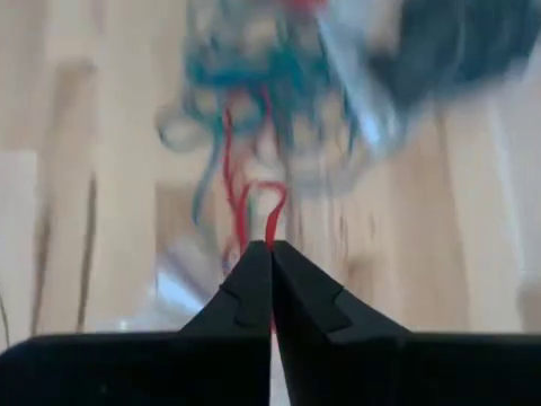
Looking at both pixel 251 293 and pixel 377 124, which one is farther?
pixel 377 124

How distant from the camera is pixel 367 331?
0.202ft

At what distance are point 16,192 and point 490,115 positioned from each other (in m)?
0.371

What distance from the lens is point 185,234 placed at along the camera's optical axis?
0.263 metres

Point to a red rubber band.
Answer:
[278, 201]

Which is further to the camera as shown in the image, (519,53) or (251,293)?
(519,53)

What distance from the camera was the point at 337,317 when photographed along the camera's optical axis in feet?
0.216

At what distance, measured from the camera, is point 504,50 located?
0.900 feet

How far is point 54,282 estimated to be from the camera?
246mm

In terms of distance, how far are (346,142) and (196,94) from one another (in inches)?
4.81

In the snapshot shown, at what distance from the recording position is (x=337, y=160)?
0.936ft

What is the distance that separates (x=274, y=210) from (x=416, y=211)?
10.7 centimetres

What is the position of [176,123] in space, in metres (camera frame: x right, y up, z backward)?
(-0.073, 0.061, -0.276)

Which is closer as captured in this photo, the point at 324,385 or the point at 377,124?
the point at 324,385

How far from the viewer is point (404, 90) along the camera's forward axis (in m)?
0.288

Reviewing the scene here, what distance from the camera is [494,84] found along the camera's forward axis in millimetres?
310

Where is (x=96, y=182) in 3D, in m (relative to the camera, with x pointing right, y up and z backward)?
(-0.130, 0.016, -0.262)

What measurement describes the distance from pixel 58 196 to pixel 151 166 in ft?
0.236
